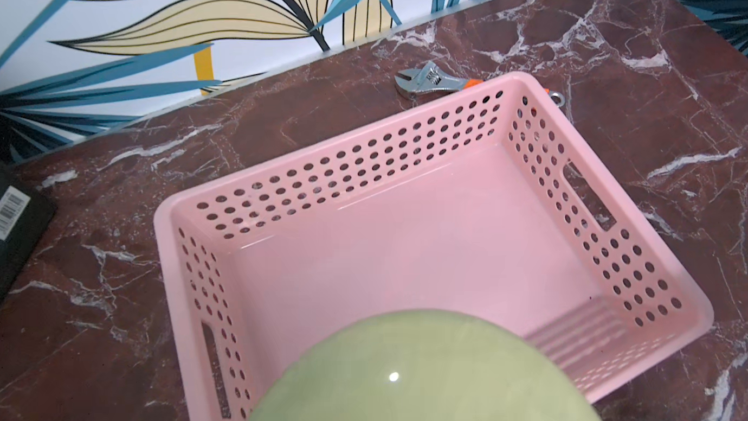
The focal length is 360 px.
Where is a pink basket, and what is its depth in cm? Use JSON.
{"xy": [461, 208], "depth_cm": 37.6}
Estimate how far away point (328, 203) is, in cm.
35.9
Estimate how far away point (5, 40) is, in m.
0.335
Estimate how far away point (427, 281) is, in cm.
34.4
